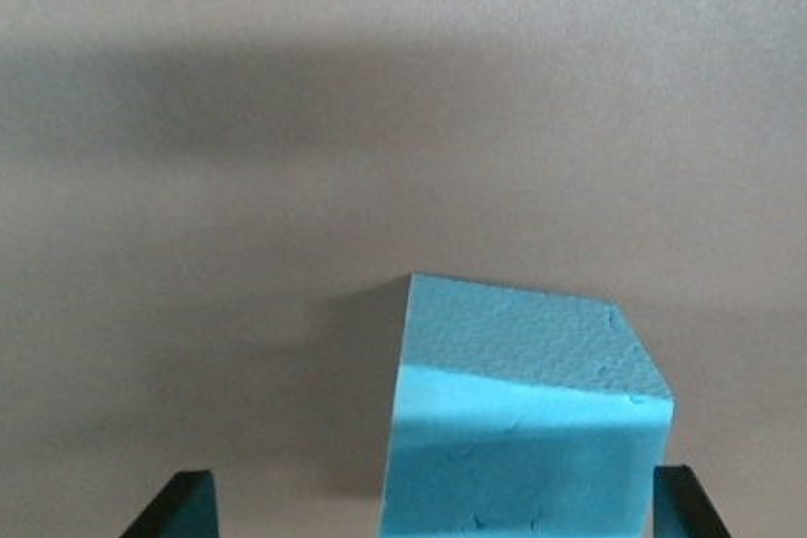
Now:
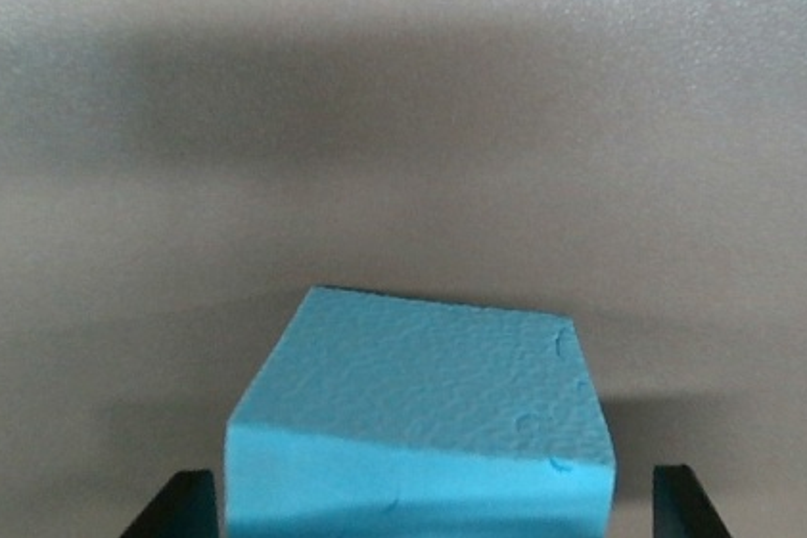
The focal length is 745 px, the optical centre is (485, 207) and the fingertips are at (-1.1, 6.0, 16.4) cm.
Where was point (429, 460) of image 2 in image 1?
[544, 394]
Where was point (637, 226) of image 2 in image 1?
[664, 223]
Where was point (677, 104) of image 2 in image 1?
[689, 112]
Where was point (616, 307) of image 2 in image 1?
[649, 291]
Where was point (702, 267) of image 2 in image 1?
[720, 257]
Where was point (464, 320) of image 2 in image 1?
[537, 302]
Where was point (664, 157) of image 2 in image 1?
[685, 162]
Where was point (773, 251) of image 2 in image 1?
[779, 244]
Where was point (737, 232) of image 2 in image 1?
[748, 227]
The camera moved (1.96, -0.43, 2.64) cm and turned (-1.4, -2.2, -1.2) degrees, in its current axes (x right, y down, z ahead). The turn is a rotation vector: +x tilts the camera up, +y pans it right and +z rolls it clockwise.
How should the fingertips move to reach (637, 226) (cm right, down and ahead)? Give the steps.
Same point in image 1: (664, 223)
Lens distortion: small
Without the rotation = (664, 223) rotated by (1.4, 2.2, 1.2) degrees = (694, 209)
Parallax in x = 694 - 637 = 57 px
Pixels from centre = 694 - 485 = 209 px
Depth = (focal length * move right - pixels from centre * move ahead) / parallax = (745 * 1.96 - 209 * 2.64) / 57 = (1460.2 - 551.76) / 57 = 908.44 / 57 = 15.9 cm
Right of the camera = (x - centre x) * depth / focal length = (637 - 485) * 15.9 / 745 = 3.2 cm
Down from the camera = (y - centre y) * depth / focal length = (226 - 207) * 15.9 / 745 = 0.4 cm
From the fingertips = (right, down, depth) - fingertips = (3.2, 0.4, 15.9) - (-1.1, 6.0, 16.4) = (4.3, -5.6, -0.5) cm
Between the fingers? no
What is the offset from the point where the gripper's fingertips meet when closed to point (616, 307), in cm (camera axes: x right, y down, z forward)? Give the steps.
Same point in image 1: (649, 291)
Lens distortion: small
Without the rotation = (649, 291) rotated by (1.4, 2.2, 1.2) degrees = (677, 277)
Parallax in x = 677 - 616 = 61 px
Pixels from centre = 677 - 485 = 192 px
Depth = (focal length * move right - pixels from centre * move ahead) / parallax = (745 * 1.96 - 192 * 2.64) / 61 = (1460.2 - 506.88) / 61 = 953.32 / 61 = 15.6 cm
Right of the camera = (x - centre x) * depth / focal length = (616 - 485) * 15.6 / 745 = 2.7 cm
Down from the camera = (y - centre y) * depth / focal length = (307 - 207) * 15.6 / 745 = 2.1 cm
From the fingertips = (right, down, depth) - fingertips = (2.7, 2.1, 15.6) - (-1.1, 6.0, 16.4) = (3.8, -3.9, -0.8) cm
Between the fingers? no
